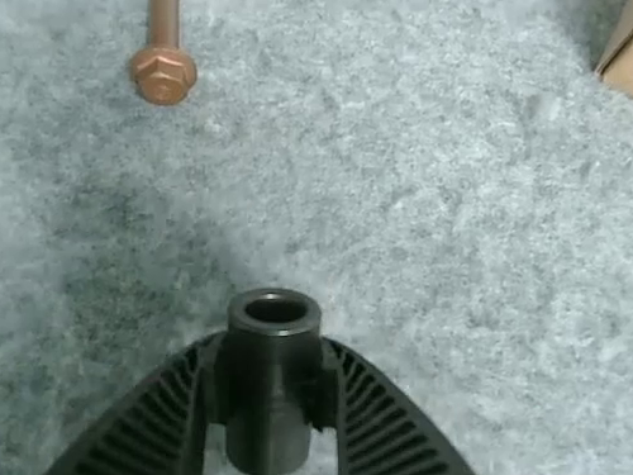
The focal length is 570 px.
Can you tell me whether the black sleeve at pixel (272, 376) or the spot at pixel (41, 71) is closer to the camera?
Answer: From the camera's viewpoint, the closer of the black sleeve at pixel (272, 376) and the spot at pixel (41, 71) is the black sleeve at pixel (272, 376).
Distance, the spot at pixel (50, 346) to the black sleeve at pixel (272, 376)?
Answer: The vector from the spot at pixel (50, 346) to the black sleeve at pixel (272, 376) has a length of 77 mm.
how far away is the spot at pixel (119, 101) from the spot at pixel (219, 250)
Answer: The real-world distance between the spot at pixel (219, 250) and the spot at pixel (119, 101) is approximately 60 mm.
